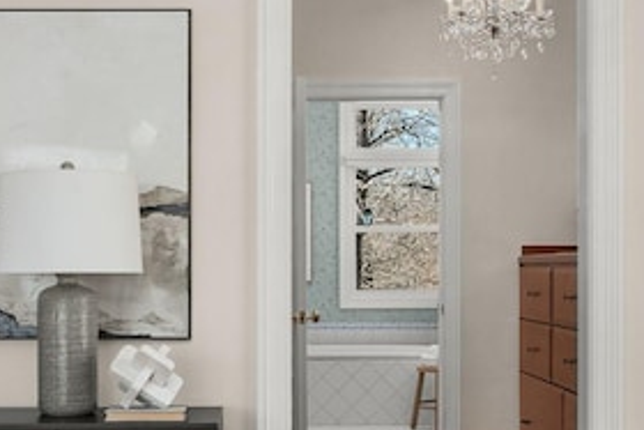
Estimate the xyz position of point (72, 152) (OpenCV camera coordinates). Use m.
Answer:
(-0.67, -0.17, 3.25)

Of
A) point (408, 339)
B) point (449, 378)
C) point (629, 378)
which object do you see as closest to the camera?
point (629, 378)

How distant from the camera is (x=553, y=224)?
6.55 metres

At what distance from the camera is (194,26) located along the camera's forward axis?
328cm

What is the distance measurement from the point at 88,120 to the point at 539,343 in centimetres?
327

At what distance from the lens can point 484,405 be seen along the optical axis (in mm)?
6495

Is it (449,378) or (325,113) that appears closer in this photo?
(449,378)

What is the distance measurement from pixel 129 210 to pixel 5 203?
0.30m

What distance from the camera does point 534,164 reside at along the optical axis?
6558 millimetres

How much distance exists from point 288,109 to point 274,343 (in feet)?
2.06

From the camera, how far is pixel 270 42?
10.7 feet

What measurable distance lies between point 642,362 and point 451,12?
10.4ft

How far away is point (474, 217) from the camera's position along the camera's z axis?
6.53 meters

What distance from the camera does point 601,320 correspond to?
3236mm

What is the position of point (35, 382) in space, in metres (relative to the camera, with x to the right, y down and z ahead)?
(-0.77, 0.45, 3.22)

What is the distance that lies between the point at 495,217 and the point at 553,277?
3.23ft

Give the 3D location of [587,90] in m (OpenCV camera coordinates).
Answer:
(0.72, -0.34, 3.30)

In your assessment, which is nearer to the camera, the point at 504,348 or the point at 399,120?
the point at 504,348

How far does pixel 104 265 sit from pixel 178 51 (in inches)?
26.9

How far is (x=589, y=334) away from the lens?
128 inches

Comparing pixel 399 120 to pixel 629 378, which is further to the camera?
pixel 399 120

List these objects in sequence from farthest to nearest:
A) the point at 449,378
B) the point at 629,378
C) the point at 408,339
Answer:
the point at 408,339 → the point at 449,378 → the point at 629,378

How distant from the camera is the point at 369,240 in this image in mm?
9462
